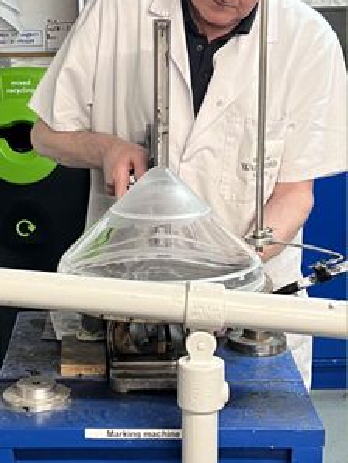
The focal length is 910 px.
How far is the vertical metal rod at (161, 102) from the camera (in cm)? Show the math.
Opposite edges: (161, 18), (160, 166)
Actual span: about 21.0 cm
Span in pixels = sqrt((161 - 160)^2 + (166 - 18)^2) = 148 px
Depth = focal length * actual span / span in pixels = 910 * 21.0 / 148 = 129.1 cm
